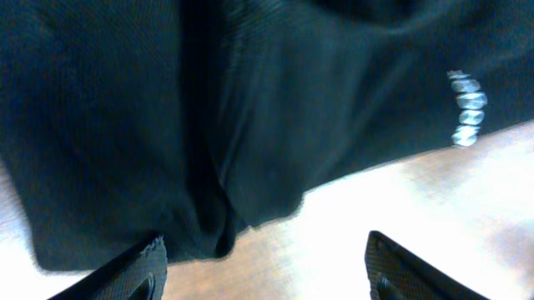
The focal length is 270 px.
Where does the black fabric @ [192, 107] sit relative to the end effector, in its frame, along all three axes? A rough figure will do. Say it as you would aloud.
=> three centimetres left, four centimetres up and four centimetres forward
